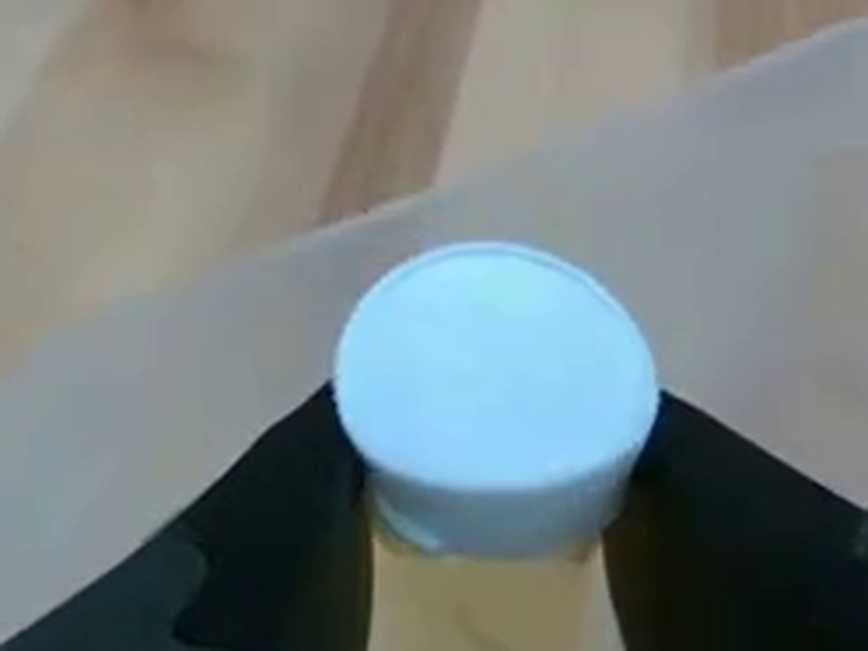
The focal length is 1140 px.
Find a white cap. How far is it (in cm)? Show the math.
Pixel: (491, 358)
Edge pixels: (334, 399), (656, 399)
Apparent size = 656 - 334 = 322 px
Physical size ≈ 2.6 cm
Distance from the camera = focal length * physical size / apparent size = 1140 * 2.6 / 322 = 9.2 cm
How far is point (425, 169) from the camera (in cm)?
22.4
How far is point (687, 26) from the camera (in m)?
0.256
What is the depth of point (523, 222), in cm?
21.5
